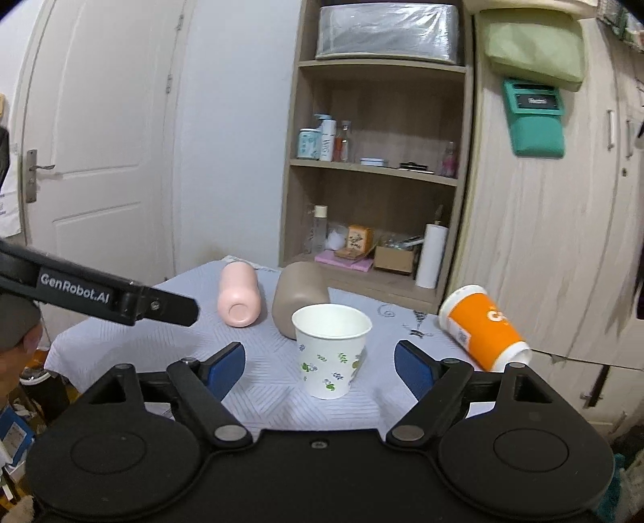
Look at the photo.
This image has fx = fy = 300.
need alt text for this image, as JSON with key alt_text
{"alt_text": "Black robot gripper in front of a cloth-covered table with cups, with a wooden shelf unit and a white door behind"}
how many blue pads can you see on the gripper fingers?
two
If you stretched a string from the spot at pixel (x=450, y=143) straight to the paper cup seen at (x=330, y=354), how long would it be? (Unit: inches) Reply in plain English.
Looks like 34.5 inches.
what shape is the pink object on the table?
rounded cylinder
